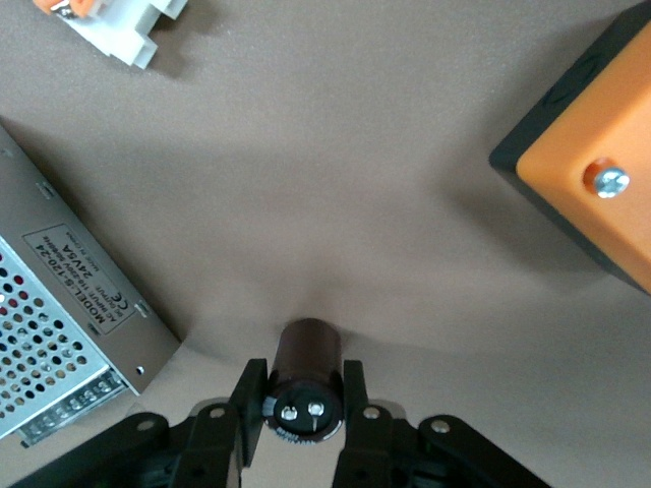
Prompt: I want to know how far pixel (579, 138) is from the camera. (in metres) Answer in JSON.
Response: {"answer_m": 0.101}

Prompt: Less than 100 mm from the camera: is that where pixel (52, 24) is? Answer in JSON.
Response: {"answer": false}

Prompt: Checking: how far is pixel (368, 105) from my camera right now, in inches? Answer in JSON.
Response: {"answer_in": 6.0}

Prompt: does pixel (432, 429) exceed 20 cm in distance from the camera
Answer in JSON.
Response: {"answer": false}

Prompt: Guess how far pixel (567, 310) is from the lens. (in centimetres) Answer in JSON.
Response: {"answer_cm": 17.1}

